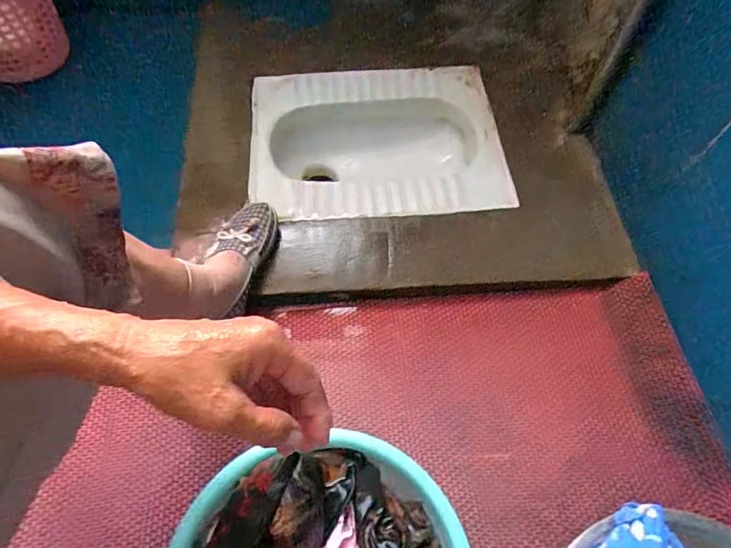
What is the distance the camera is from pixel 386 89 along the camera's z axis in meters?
1.021

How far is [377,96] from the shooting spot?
3.353 feet

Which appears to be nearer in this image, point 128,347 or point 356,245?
point 128,347

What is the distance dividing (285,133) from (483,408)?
67.3 cm

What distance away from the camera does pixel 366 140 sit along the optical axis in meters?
1.017

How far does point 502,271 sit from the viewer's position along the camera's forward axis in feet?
2.613

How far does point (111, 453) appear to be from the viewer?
25.75 inches

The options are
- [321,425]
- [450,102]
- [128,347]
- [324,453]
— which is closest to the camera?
[128,347]

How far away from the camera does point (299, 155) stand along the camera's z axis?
1014 millimetres

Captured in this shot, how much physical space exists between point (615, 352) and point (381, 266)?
39.9 cm

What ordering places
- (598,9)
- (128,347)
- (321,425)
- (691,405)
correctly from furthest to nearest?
(598,9) → (691,405) → (321,425) → (128,347)

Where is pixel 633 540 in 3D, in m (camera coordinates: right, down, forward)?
(0.291, 0.290, 0.509)

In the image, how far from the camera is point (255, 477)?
0.524 meters

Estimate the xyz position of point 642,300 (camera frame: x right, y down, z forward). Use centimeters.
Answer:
(45.4, 4.4, 76.8)

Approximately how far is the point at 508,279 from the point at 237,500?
1.746ft

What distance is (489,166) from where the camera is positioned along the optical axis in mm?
871

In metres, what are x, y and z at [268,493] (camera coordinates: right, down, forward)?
(-0.105, 0.239, 0.511)

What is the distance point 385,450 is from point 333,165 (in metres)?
0.653

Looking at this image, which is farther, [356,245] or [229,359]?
[356,245]

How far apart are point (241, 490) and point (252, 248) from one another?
1.149 ft

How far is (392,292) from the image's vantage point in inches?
30.94

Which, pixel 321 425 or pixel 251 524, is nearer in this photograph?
pixel 321 425

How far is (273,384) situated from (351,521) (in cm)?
32.0
